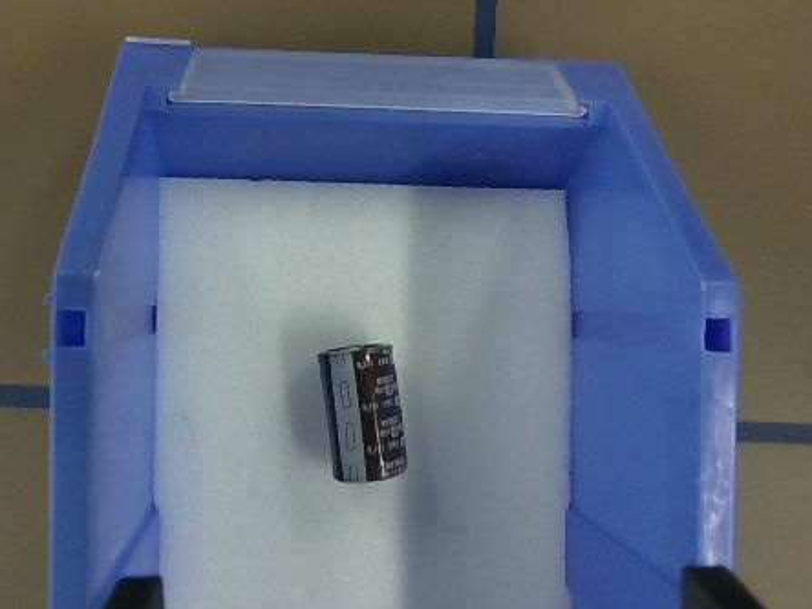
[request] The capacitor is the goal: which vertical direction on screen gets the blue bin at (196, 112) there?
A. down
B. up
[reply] A.
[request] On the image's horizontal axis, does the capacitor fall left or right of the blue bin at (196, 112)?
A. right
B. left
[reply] A.
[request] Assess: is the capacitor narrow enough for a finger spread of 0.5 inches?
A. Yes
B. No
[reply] B.
